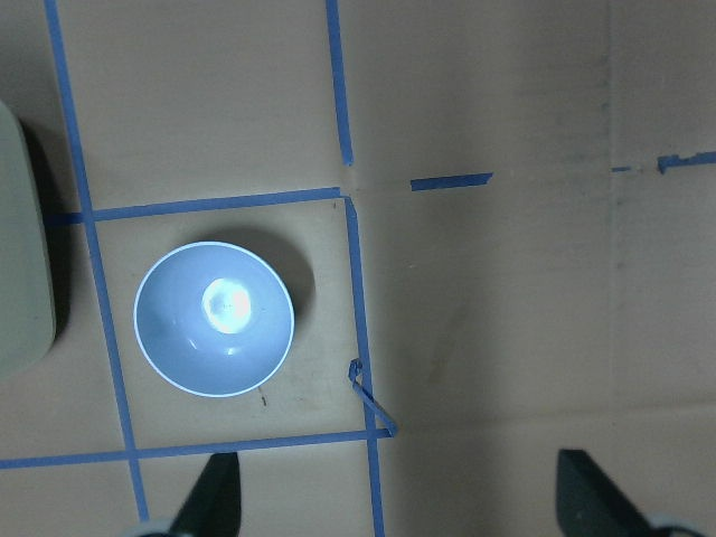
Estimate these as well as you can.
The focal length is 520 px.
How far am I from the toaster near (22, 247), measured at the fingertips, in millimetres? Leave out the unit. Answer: 435
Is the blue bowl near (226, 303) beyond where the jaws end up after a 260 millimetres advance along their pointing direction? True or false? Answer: True.
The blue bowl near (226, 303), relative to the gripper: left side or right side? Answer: left
